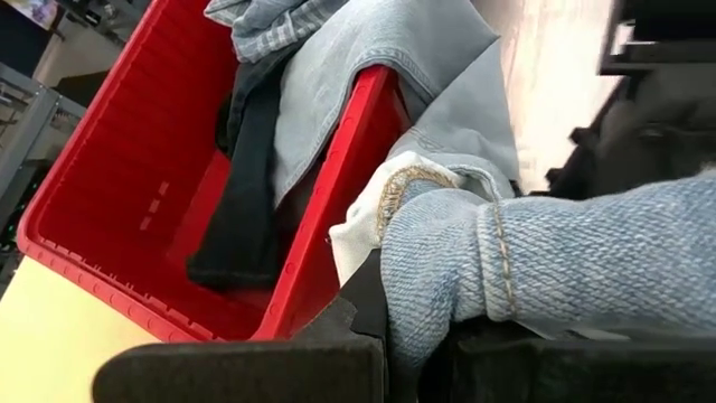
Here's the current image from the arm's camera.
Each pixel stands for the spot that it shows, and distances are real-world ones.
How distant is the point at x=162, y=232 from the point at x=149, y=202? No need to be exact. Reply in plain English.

Estimated: 58mm.

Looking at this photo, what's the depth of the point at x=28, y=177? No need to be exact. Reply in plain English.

I'd say 2136mm.

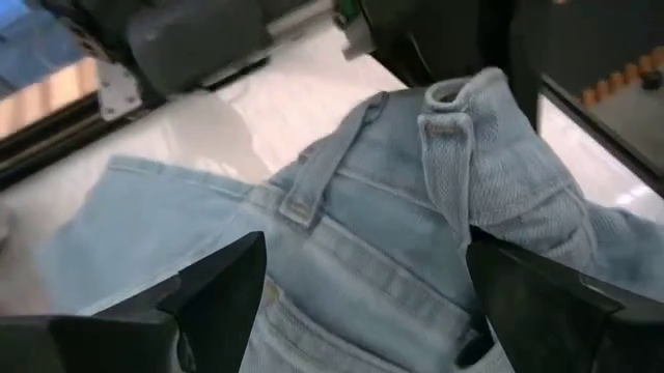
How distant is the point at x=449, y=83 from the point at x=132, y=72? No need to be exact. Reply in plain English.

Estimated: 445mm.

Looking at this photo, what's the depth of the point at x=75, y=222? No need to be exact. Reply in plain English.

I'd say 384mm.

